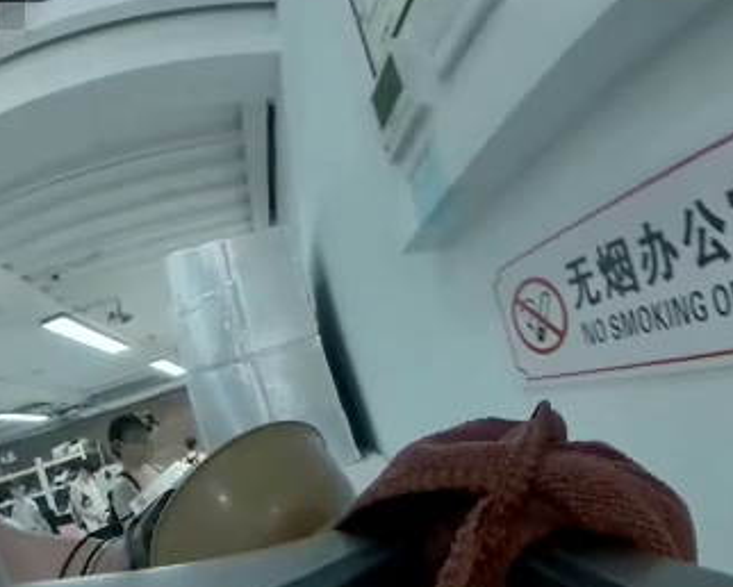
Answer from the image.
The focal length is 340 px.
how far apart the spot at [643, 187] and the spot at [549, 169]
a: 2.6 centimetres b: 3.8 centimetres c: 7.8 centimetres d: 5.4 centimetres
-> c
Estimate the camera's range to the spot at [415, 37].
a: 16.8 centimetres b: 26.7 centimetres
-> b
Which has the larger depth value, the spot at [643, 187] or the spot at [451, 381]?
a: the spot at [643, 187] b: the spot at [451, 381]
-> b
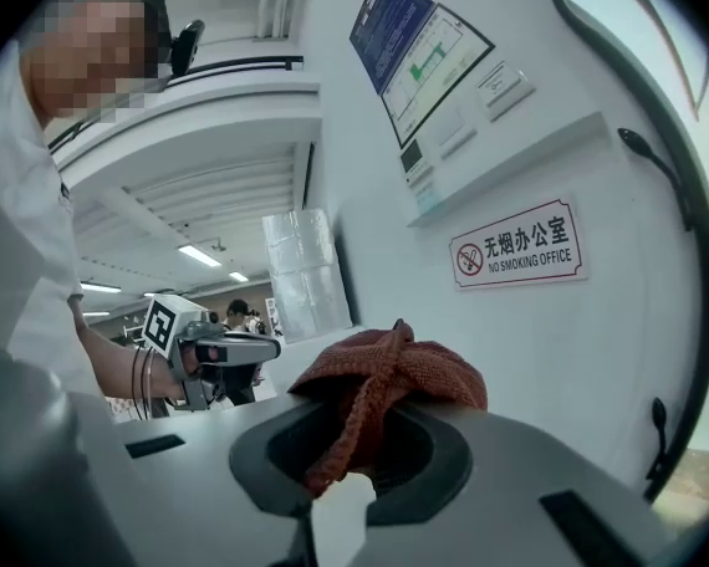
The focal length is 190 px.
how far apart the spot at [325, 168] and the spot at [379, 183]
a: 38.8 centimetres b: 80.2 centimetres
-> b
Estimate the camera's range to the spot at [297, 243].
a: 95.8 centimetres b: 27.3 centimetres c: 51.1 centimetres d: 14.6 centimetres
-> a
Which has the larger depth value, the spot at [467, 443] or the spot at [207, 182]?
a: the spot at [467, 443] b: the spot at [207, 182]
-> b
